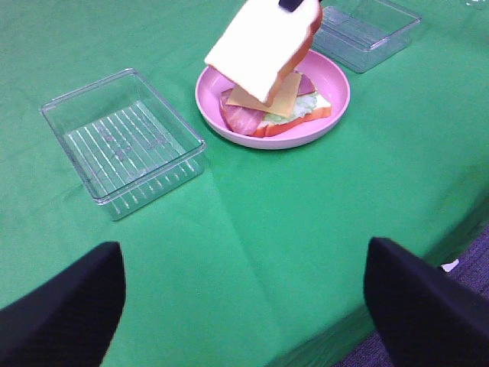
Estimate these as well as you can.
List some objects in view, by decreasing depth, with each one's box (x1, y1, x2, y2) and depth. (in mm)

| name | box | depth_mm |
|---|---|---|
| clear plastic container | [313, 0, 421, 73] | 643 |
| pink plate | [196, 50, 350, 149] | 545 |
| ham slice | [297, 73, 316, 96] | 516 |
| clear plastic container | [41, 69, 206, 220] | 499 |
| cheese slice | [226, 73, 301, 118] | 494 |
| ham slice | [219, 89, 266, 135] | 488 |

